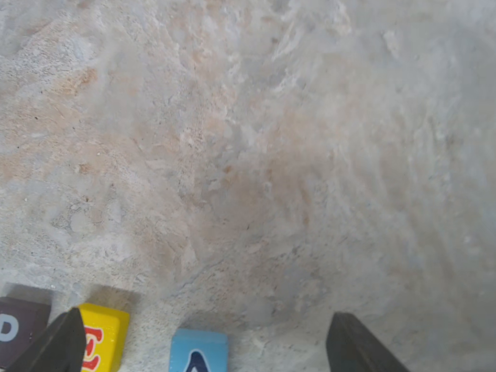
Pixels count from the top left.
### Scanning the image from right to left, would you reach the cube at 105,322 after or before the gripper?
1: after 2: before
1

### Which half of the photo should I crop off to remove the cube at 105,322, right or left?
1: right 2: left
2

